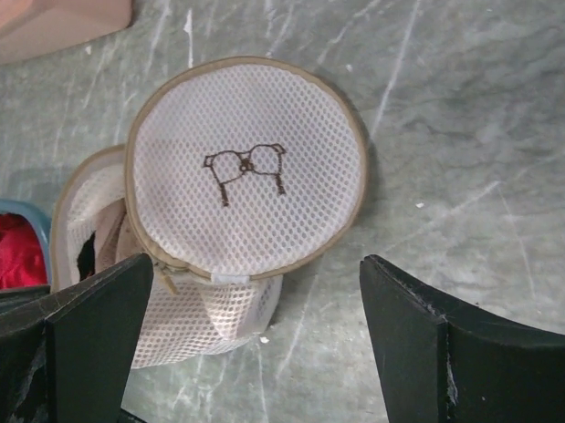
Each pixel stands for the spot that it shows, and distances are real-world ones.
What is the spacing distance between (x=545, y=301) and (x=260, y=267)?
6.33 inches

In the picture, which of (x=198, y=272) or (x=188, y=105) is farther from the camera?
(x=188, y=105)

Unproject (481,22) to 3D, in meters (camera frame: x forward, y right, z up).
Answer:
(0.231, 0.115, 0.110)

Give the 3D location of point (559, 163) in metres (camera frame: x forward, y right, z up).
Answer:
(0.214, 0.148, 0.026)

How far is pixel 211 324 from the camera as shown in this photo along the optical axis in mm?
276

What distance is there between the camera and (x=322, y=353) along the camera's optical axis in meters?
0.302

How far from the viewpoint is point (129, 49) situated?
1.386ft

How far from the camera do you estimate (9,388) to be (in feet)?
0.220

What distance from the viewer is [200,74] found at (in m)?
0.283

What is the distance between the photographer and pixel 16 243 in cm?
42.3

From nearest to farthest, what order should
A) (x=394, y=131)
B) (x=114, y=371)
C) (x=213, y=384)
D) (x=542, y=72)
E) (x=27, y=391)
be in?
(x=27, y=391)
(x=114, y=371)
(x=542, y=72)
(x=394, y=131)
(x=213, y=384)

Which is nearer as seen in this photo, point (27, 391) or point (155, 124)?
point (27, 391)

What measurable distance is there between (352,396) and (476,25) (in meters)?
0.258

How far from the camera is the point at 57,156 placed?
0.522 meters

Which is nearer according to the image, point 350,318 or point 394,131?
point 394,131

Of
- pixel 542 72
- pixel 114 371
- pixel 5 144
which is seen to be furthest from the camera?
pixel 5 144

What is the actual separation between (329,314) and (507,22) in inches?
8.57

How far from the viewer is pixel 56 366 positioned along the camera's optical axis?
0.268 feet

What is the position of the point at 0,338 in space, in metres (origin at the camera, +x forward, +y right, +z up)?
(0.069, -0.051, -0.023)

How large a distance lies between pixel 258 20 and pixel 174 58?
0.105 meters

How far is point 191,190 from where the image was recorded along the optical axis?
25.7 cm

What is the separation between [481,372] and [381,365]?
0.063 m

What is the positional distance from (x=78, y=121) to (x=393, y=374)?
50.2 cm
